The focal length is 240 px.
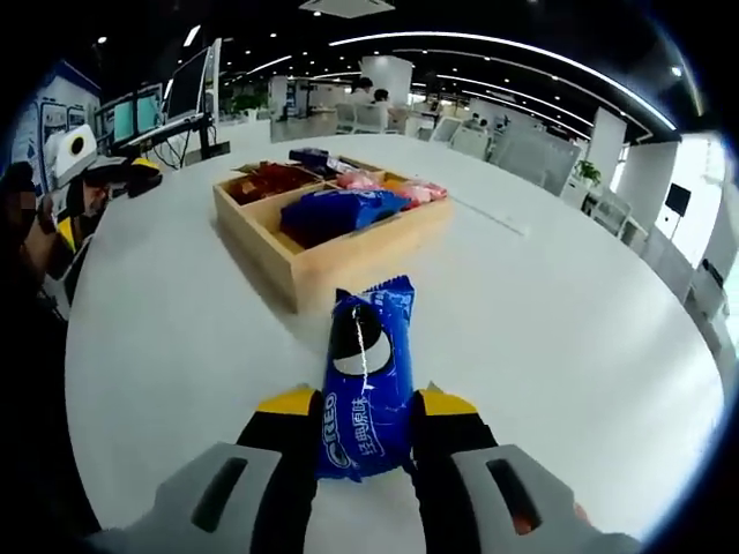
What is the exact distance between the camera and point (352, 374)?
0.310 ft

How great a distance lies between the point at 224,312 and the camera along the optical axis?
0.160 m

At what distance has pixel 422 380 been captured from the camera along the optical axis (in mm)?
139

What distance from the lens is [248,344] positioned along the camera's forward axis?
0.144 metres

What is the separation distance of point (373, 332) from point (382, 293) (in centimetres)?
3.2

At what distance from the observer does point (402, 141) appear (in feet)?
2.725

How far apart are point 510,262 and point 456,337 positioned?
0.490 feet

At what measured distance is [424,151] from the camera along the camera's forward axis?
0.707 meters

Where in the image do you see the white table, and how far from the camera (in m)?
(554, 335), 0.171 m

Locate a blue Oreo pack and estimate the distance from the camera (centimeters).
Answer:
(368,375), 9.4 centimeters

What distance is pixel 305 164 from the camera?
0.266 m

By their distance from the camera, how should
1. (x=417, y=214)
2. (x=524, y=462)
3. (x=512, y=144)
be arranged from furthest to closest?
1. (x=512, y=144)
2. (x=417, y=214)
3. (x=524, y=462)

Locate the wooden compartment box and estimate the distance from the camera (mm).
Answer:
(301, 263), 145 mm

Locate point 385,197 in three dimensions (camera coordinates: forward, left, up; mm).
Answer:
(172, -13, 62)

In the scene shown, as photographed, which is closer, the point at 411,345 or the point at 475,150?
the point at 411,345

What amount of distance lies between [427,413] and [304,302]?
0.115m

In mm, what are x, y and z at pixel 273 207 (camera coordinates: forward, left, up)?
(214, 90, 72)

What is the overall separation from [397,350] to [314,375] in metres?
0.058

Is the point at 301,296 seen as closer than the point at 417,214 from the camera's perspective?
Yes

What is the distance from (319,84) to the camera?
4141mm
